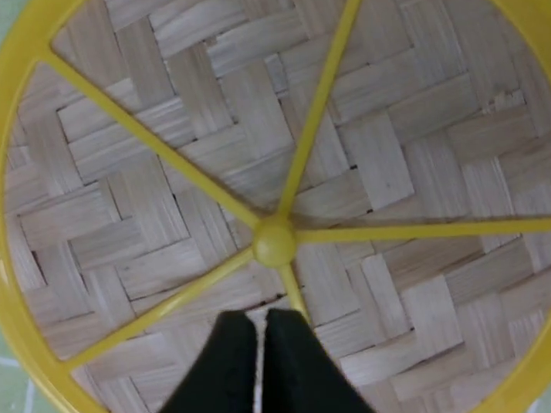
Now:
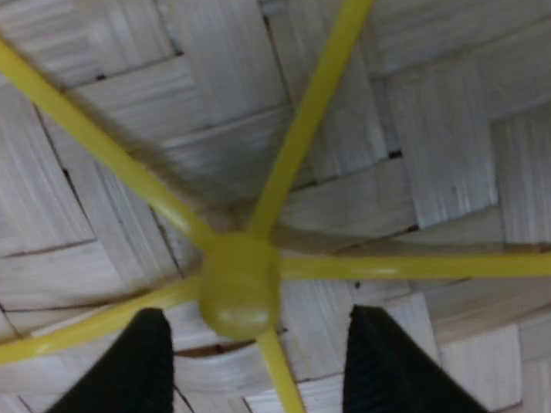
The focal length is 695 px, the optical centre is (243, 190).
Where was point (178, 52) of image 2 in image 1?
[235, 122]
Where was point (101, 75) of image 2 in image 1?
[195, 138]
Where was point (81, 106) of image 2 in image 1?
[185, 156]
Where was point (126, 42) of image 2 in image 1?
[209, 120]
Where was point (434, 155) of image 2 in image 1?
[377, 170]
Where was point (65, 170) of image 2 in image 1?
[174, 195]
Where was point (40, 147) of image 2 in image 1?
[160, 184]
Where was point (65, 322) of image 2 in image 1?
[167, 298]
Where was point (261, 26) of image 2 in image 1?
[277, 104]
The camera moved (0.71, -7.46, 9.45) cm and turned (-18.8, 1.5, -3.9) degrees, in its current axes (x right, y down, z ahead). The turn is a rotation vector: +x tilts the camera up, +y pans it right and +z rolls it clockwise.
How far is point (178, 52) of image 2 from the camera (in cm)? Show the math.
In image 1: (235, 122)
Lens distortion: small
With the camera's turn undone = (235, 122) rotated by (18.8, -1.5, 3.9) degrees = (228, -126)
Parallax in y = -126 − 52 = -178 px
Pixels from centre = -126 − 190 = -316 px
Depth = (focal length × move down − pixels from centre × move ahead) / parallax = (695 × (-7.46) − (-316) × 9.45) / (-178) = (-5184.7 − (-2986.2)) / (-178) = -2198.5 / (-178) = 12.4 cm
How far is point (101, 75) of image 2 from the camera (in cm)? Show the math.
In image 1: (195, 138)
Lens distortion: small
With the camera's turn undone = (195, 138) rotated by (18.8, -1.5, 3.9) degrees = (184, -111)
Parallax in y = -111 − 75 = -186 px
Pixels from centre = -111 − 190 = -301 px
Depth = (focal length × move down − pixels from centre × move ahead) / parallax = (695 × (-7.46) − (-301) × 9.45) / (-186) = (-5184.7 − (-2844.45)) / (-186) = -2340.25 / (-186) = 12.6 cm
